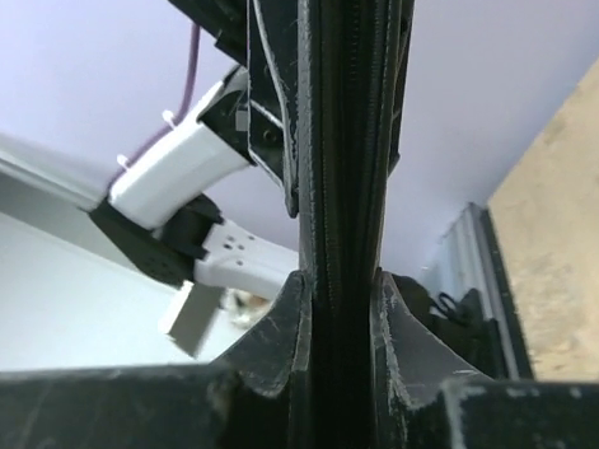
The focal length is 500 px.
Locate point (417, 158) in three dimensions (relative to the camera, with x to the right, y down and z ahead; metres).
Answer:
(0.187, -0.105, 0.776)

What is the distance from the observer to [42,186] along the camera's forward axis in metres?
0.924

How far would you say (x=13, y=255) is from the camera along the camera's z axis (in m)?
2.750

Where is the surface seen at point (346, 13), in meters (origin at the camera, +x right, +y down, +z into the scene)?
(0.009, -0.040, 0.095)

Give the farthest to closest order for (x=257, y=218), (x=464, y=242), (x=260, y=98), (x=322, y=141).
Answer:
1. (x=257, y=218)
2. (x=464, y=242)
3. (x=260, y=98)
4. (x=322, y=141)

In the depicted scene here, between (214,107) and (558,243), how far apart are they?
396mm

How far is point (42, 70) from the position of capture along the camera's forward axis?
810 millimetres

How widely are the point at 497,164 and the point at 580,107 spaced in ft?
0.565

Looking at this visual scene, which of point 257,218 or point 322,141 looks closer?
point 322,141

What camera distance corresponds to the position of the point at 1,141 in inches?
35.28

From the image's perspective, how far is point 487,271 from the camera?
0.661 metres

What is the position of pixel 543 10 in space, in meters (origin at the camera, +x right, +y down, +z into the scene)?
(0.322, -0.283, 0.624)

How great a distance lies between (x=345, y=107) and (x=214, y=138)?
291 mm

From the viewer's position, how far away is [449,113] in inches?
28.61

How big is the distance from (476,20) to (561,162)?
0.224m

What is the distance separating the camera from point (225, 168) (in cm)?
40.5

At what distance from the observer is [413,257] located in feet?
2.893

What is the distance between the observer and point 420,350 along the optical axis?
0.275 ft

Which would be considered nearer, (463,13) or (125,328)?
(463,13)

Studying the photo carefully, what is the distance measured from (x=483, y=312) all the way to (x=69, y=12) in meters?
0.716

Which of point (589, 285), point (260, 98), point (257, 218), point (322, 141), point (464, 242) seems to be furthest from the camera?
point (257, 218)

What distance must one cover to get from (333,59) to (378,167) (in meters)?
0.024

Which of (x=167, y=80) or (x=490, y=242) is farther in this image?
(x=167, y=80)
